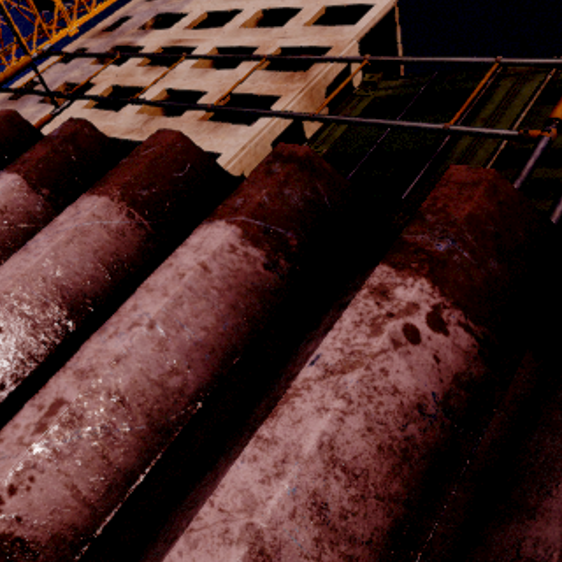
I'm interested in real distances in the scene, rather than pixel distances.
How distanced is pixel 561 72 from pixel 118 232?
9.97 ft

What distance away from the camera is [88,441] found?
3.59 feet

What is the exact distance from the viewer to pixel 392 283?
1.13 metres

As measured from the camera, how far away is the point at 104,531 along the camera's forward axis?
1.04 m

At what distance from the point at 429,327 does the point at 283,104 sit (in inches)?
899

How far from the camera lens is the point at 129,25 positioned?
3554cm

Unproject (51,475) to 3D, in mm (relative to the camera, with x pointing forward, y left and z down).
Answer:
(1047, 451, 382)

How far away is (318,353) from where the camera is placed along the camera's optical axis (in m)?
1.05

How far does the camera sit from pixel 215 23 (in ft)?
113

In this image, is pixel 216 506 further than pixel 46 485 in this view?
No

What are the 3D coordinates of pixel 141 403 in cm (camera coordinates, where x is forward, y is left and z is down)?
(116, 30, 26)

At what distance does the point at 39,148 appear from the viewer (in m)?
2.05

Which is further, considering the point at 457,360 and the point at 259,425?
the point at 457,360

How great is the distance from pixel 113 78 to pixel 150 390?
3184cm

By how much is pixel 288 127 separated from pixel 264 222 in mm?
24502

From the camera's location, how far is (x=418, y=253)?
3.85ft

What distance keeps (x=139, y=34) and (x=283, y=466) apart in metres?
36.9

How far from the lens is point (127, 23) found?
35897 mm

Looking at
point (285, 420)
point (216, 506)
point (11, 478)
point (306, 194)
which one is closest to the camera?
point (216, 506)

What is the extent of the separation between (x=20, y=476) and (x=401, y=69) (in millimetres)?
31359

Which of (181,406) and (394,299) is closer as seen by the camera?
(394,299)

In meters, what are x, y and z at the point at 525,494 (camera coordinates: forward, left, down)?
(0.86, -0.38, 0.33)

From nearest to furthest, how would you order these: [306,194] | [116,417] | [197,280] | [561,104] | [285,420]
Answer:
1. [285,420]
2. [116,417]
3. [197,280]
4. [306,194]
5. [561,104]
